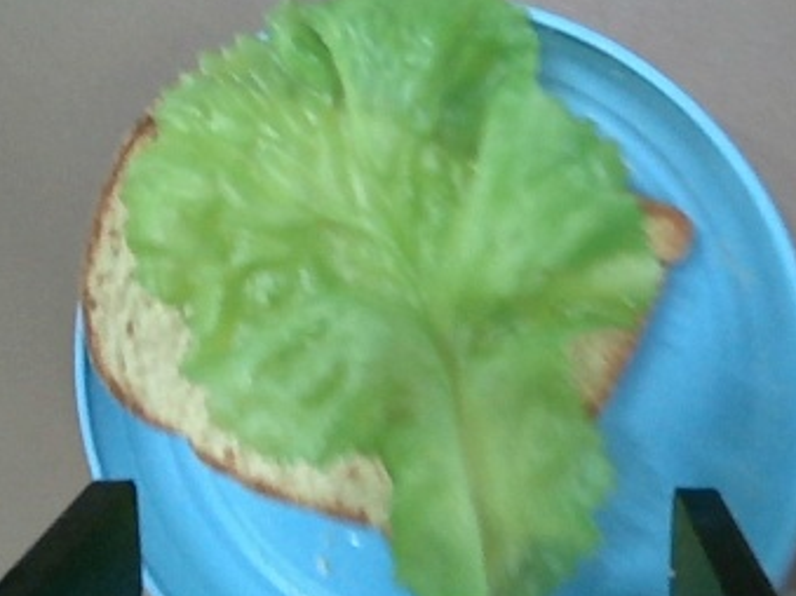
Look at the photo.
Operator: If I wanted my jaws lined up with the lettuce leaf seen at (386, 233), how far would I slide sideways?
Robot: About 0.3 in left.
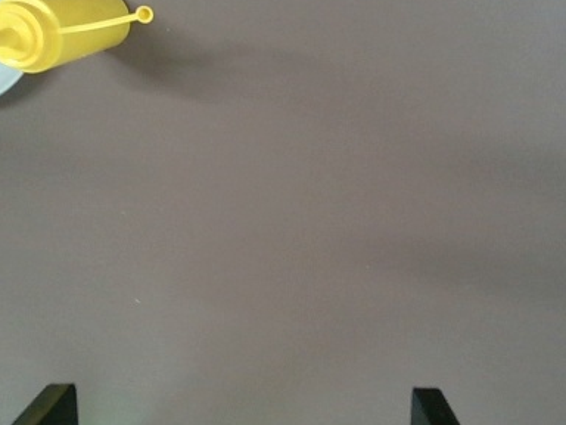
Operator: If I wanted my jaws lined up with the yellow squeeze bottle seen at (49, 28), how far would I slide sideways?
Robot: About 5.2 in left.
